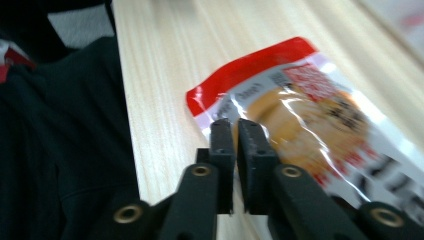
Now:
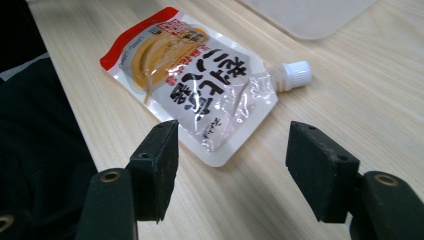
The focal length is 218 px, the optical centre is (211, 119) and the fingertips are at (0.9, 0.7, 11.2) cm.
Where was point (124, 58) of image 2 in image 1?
[225, 109]
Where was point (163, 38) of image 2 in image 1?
[295, 101]
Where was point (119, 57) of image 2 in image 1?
[216, 103]
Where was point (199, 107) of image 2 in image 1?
out of view
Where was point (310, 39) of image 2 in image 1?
out of view
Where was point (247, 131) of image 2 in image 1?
out of view
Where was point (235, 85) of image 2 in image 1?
out of view
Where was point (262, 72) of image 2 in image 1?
out of view
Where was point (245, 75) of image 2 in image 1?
out of view
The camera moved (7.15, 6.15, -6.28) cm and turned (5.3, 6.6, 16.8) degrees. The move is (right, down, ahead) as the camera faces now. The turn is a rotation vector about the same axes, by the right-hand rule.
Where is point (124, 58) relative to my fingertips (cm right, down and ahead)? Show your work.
In image 1: (225, 109)
Lens distortion: small
With the camera's turn undone = (225, 109) rotated by (-5.3, -6.6, -16.8) degrees = (200, 129)
Shift in x = 200 - 124 = 76 px
Pixels from centre = 200 - 211 = -11 px
Depth = (focal length * move right - pixels from centre * move ahead) / shift = (218 * 7.15 - (-11) * (-6.28)) / 76 = (1558.7 - 69.08) / 76 = 1489.62 / 76 = 19.6 cm
Right of the camera = (x - centre x) * depth / focal length = (124 - 211) * 19.6 / 218 = -7.8 cm
Down from the camera = (y - centre y) * depth / focal length = (58 - 119) * 19.6 / 218 = -5.5 cm
Offset = (right, down, depth) - fingertips = (-7.8, -5.5, 19.6) - (0.9, 0.7, 11.2) = (-8.7, -6.2, 8.4) cm
Would the fingertips close on that exact spot? no
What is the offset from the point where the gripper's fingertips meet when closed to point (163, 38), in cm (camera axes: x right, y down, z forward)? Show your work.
In image 1: (295, 101)
Lens distortion: small
With the camera's turn undone = (295, 101) rotated by (-5.3, -6.6, -16.8) degrees = (262, 102)
Shift in x = 262 - 163 = 99 px
Pixels from centre = 262 - 211 = 51 px
Depth = (focal length * move right - pixels from centre * move ahead) / shift = (218 * 7.15 - 51 * (-6.28)) / 99 = (1558.7 - (-320.28)) / 99 = 1878.98 / 99 = 19.0 cm
Right of the camera = (x - centre x) * depth / focal length = (163 - 211) * 19.0 / 218 = -4.2 cm
Down from the camera = (y - centre y) * depth / focal length = (38 - 119) * 19.0 / 218 = -7.1 cm
Offset = (right, down, depth) - fingertips = (-4.2, -7.1, 19.0) - (0.9, 0.7, 11.2) = (-5.1, -7.8, 7.8) cm
Would the fingertips close on that exact spot? no
